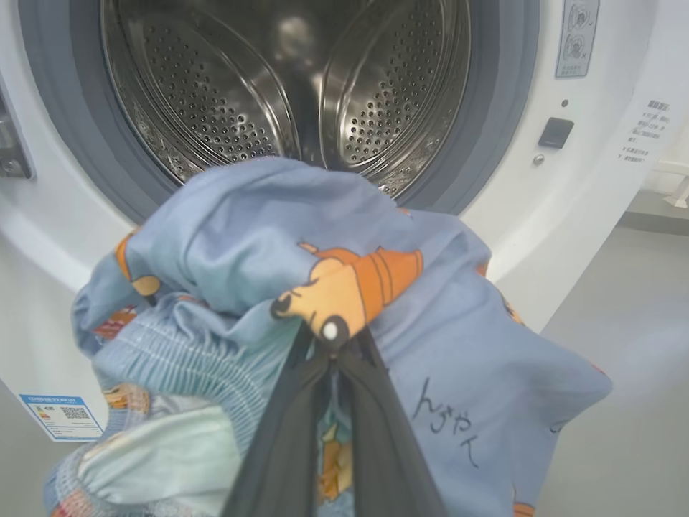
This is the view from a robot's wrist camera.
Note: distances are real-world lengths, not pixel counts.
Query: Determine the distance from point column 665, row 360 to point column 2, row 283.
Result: around 1113 mm
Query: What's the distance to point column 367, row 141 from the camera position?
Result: around 604 mm
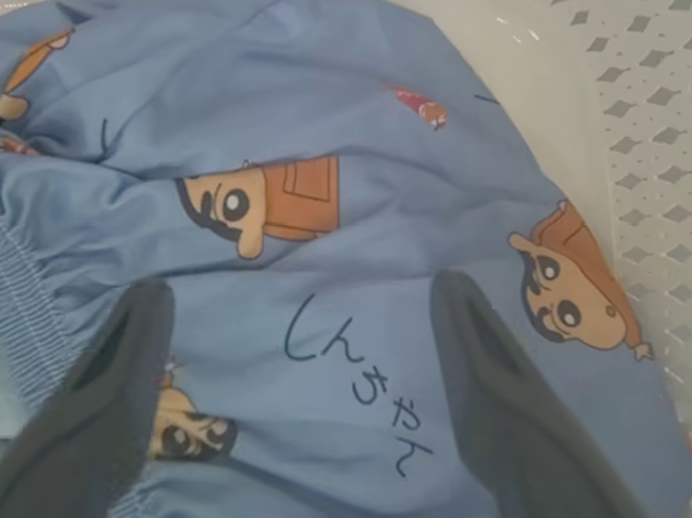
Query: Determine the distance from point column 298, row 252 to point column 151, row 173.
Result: around 43 mm
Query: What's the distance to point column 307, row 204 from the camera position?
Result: around 175 mm
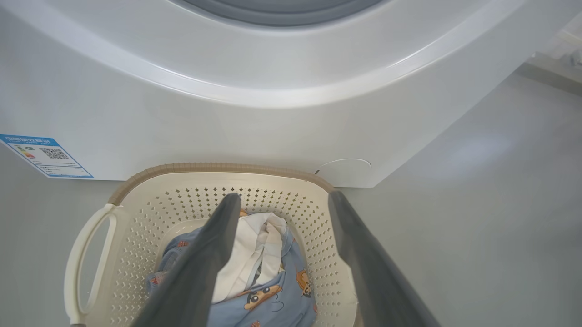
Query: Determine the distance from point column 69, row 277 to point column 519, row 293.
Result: around 764 mm
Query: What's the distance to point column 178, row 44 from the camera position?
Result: around 197 mm
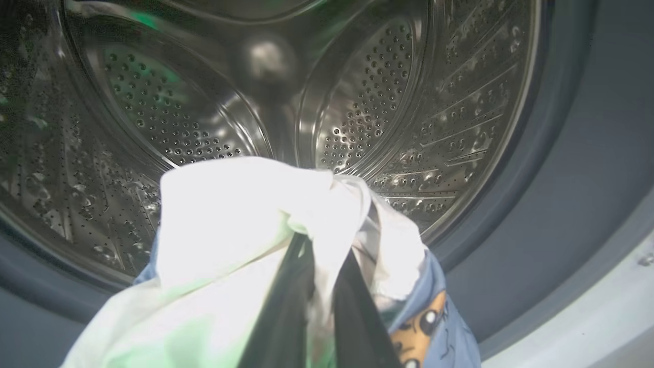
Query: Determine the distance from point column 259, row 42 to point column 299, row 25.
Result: around 49 mm
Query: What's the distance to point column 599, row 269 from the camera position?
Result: around 101 mm
